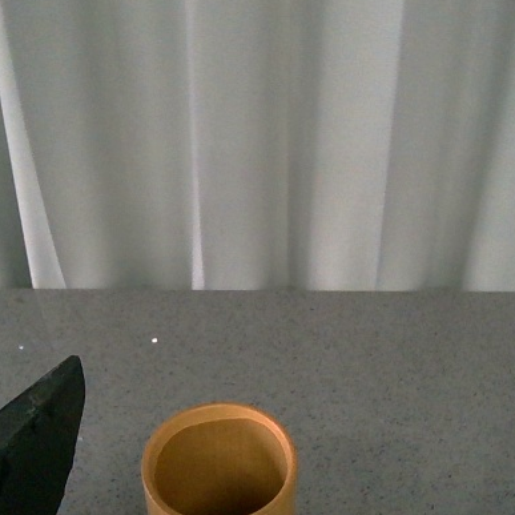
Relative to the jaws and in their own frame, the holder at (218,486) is 1.0 inches to the left, 8.7 inches down and 5.3 inches forward.
